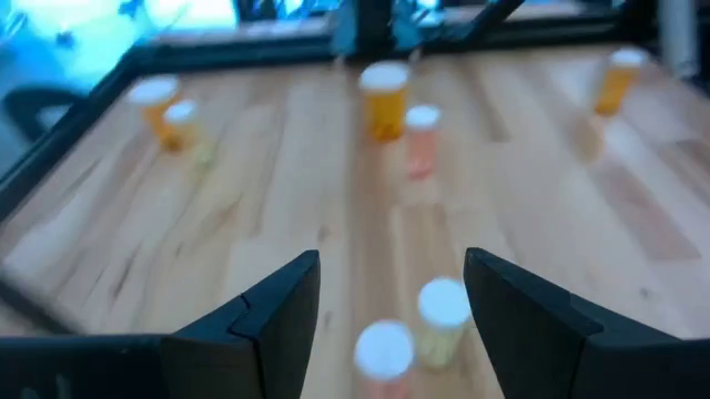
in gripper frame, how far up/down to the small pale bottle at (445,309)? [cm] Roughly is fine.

5 down

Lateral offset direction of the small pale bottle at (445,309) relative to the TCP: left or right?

right

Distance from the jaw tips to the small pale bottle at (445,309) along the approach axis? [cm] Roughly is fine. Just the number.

5

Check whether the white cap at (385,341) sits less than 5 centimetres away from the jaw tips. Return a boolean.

False

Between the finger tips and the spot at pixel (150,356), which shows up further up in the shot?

The finger tips

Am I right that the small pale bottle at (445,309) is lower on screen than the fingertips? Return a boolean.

True

